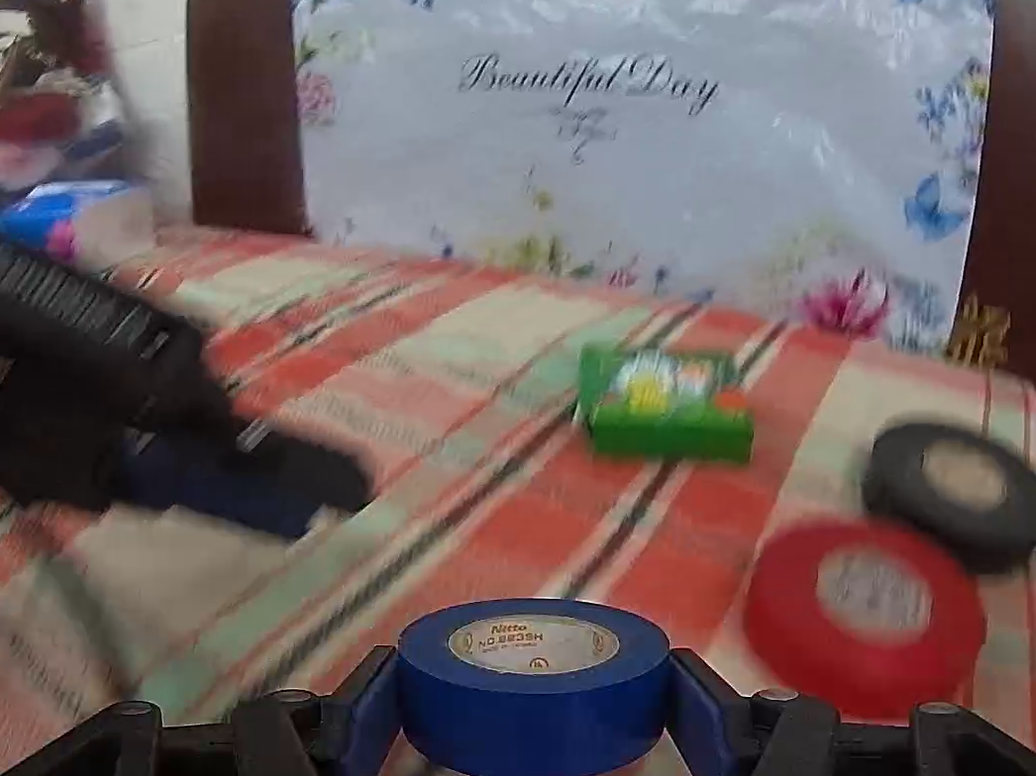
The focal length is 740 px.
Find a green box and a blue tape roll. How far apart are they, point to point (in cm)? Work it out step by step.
Green box: at (645, 403), depth ≈ 26.2 cm
Blue tape roll: at (513, 689), depth ≈ 10.7 cm
Difference in the image plane ≈ 7.3 cm
Depth difference = 26.2 − 10.7 = 15.5 cm
Total distance = √(difference in the image plane² + depth difference²) = √(7.3² + 15.5²) = 17.1 cm
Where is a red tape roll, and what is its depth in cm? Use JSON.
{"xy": [866, 618], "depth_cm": 18.0}
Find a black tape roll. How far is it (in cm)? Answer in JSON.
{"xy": [942, 479], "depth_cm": 23.3}
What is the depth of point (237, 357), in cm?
32.2
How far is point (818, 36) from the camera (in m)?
0.31
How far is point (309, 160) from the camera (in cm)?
49.9
